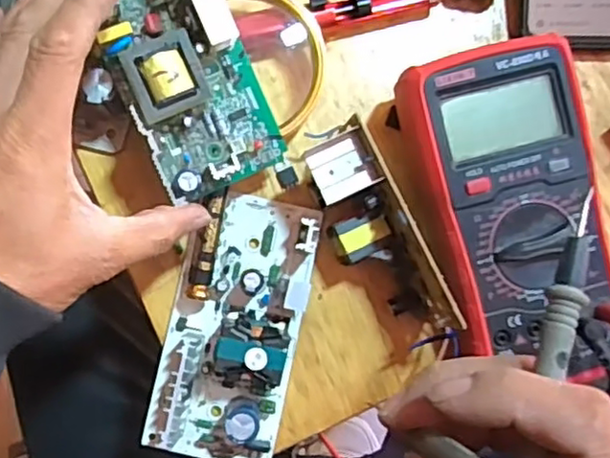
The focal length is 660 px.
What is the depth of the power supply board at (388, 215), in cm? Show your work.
Edges: (347, 120), (454, 332)
Real span: about 12.7 cm
Span in the image = sqrt((454 - 347)^2 + (332 - 120)^2) = 237 px
Distance from the camera = focal length * real span / span in the image = 660 * 12.7 / 237 = 35.4 cm
